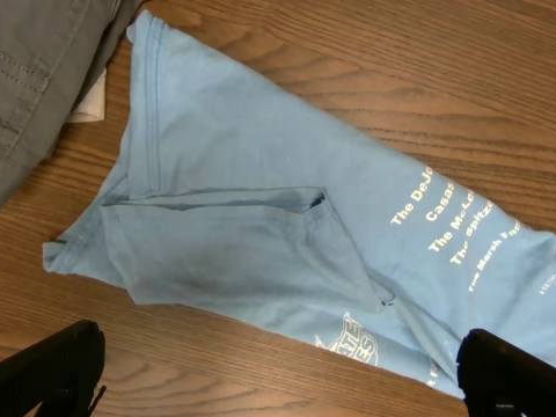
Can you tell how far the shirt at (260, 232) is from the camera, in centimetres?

About 30.1 cm

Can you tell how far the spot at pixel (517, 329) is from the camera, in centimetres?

About 32.3 cm

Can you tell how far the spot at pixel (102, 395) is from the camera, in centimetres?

About 31.7 cm

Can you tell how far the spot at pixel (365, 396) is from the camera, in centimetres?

About 33.1 cm

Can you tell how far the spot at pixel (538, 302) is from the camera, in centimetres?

About 32.1 cm

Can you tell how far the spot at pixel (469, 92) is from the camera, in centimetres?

About 30.8 cm

